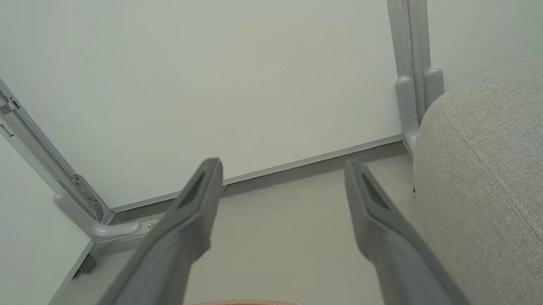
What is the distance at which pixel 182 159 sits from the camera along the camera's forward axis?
879 millimetres

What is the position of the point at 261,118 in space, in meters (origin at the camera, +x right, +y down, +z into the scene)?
(-0.027, -0.087, 0.796)

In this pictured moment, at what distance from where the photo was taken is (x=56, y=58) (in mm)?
726

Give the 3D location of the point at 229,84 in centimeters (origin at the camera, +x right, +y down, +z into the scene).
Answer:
(-10.3, -16.7, 74.7)

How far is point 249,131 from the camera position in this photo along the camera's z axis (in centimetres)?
81.9

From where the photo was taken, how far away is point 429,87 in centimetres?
71.2

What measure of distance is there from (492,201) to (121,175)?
0.916 metres

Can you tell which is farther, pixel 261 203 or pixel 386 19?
pixel 261 203

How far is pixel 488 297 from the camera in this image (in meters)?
0.274

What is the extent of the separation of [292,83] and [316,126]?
5.26 inches

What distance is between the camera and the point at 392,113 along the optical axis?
2.533 ft

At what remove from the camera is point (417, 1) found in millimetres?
627

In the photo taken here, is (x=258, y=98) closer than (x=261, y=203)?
Yes

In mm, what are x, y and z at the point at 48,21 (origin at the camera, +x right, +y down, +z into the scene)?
(-512, -301, 677)

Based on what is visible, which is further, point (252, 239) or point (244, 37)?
point (252, 239)

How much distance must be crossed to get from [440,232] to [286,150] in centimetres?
50.2

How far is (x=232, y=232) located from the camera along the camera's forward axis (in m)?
0.836

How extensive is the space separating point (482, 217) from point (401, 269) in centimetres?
28.1

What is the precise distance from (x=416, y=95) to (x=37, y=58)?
0.931m

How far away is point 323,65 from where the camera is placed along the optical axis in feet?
2.331

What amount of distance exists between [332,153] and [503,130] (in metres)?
0.537
